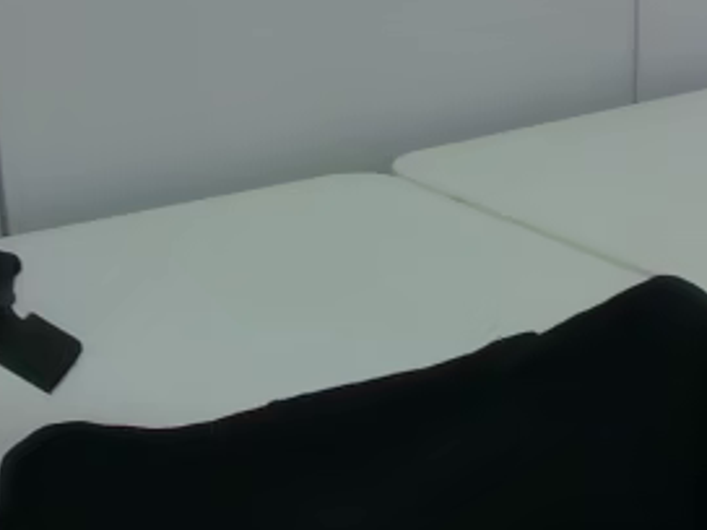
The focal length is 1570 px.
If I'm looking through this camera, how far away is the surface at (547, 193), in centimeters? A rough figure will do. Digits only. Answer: 77
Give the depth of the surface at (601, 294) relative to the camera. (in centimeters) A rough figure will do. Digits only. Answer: 64
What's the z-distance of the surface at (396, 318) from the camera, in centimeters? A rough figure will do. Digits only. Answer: 63
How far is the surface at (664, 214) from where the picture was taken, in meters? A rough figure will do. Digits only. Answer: 0.73
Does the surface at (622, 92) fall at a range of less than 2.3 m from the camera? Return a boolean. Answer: true
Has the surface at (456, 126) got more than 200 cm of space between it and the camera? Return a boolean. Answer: false
